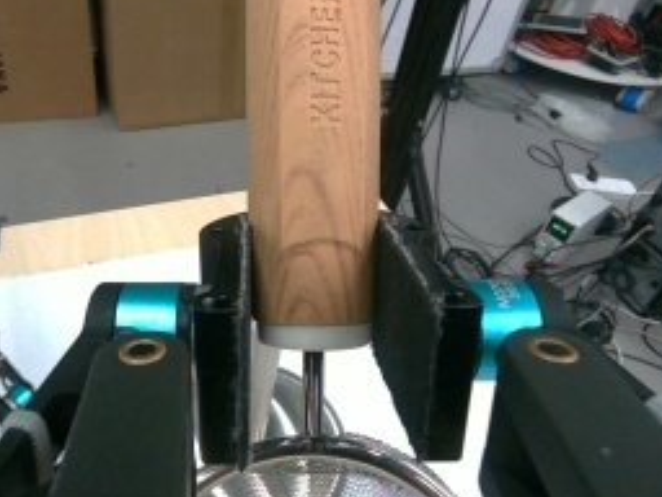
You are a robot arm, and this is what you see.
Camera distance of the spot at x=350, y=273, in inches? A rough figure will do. 4
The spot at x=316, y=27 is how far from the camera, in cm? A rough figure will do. 10
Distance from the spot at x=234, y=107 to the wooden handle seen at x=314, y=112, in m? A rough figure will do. 1.95
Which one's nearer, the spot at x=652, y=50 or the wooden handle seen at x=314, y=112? wooden handle seen at x=314, y=112
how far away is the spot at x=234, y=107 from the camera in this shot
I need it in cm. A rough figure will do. 195
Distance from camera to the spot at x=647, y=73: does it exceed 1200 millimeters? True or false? true
